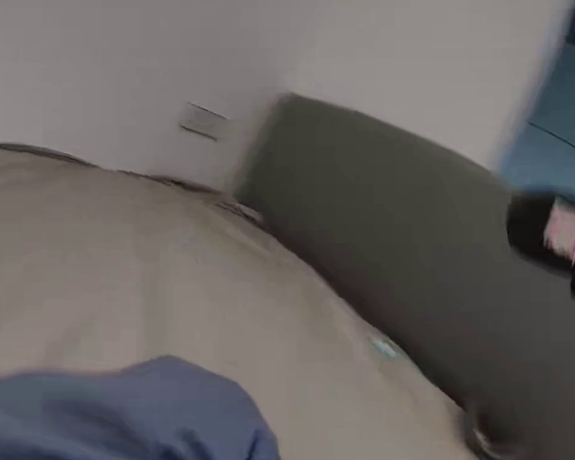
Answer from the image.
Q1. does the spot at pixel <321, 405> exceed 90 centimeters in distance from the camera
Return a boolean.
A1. false

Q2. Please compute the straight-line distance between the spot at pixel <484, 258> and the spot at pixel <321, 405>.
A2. Approximately 51.4 centimeters.

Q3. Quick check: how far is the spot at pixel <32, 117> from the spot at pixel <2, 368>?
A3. approx 94.4 centimeters

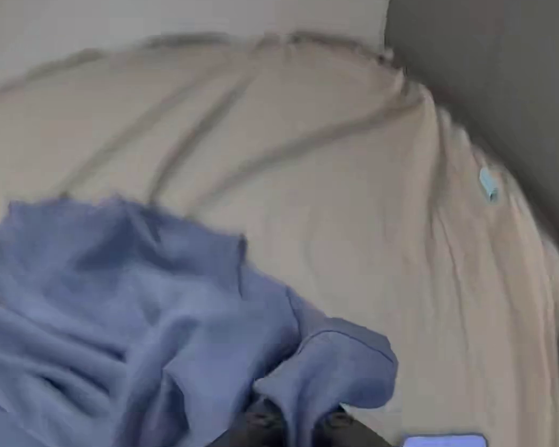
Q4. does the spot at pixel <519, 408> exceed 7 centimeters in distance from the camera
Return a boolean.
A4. true

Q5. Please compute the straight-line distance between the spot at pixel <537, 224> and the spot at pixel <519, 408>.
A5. Approximately 26.7 centimeters.

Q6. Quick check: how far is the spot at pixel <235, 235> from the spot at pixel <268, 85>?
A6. approx 44.7 centimeters

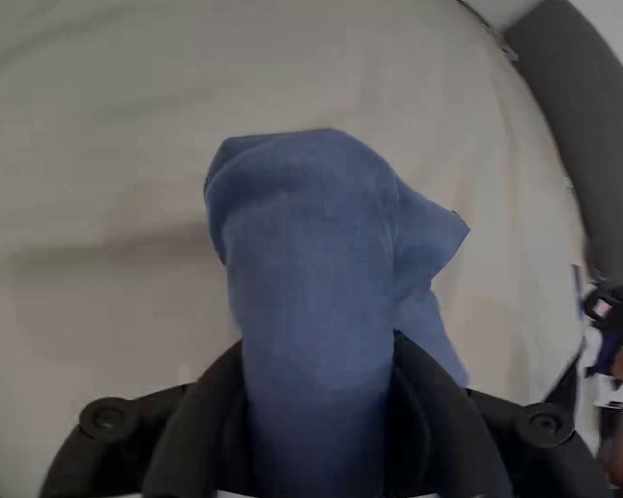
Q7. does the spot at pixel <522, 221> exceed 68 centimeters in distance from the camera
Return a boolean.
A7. false

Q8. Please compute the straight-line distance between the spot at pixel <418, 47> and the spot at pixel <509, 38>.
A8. Approximately 119.1 centimeters.

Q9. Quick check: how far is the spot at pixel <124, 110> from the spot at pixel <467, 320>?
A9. approx 38.8 centimeters

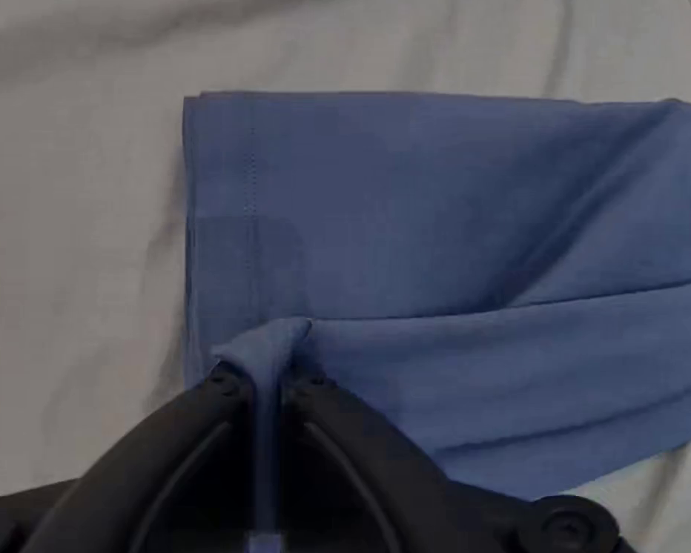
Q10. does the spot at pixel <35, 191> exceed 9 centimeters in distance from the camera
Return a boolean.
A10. true

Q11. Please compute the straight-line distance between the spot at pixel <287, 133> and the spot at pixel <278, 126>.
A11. Approximately 0.4 centimeters.

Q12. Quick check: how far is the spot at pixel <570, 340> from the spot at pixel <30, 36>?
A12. approx 27.3 centimeters

